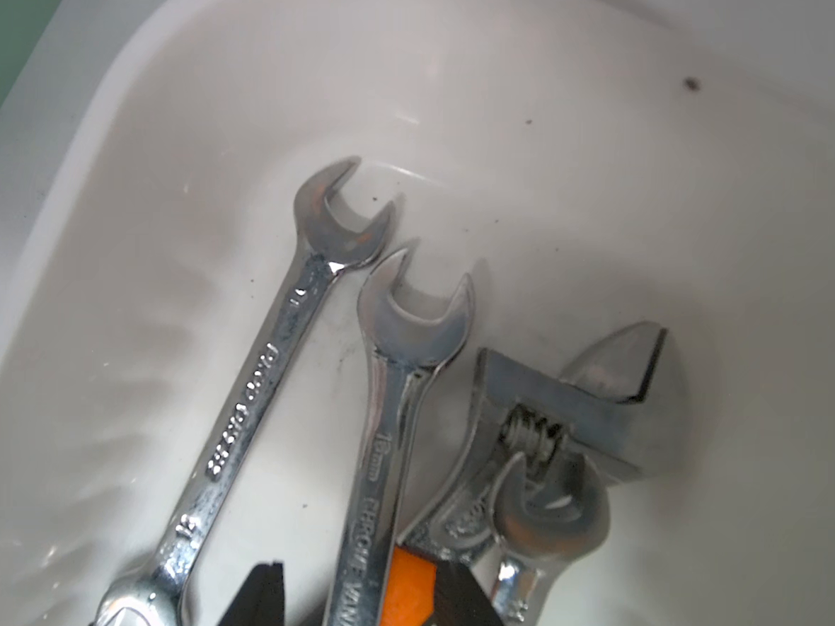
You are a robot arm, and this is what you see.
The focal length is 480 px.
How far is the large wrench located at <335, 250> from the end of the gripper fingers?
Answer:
84 mm
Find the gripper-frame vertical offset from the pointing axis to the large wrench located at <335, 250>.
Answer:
up: 41 mm
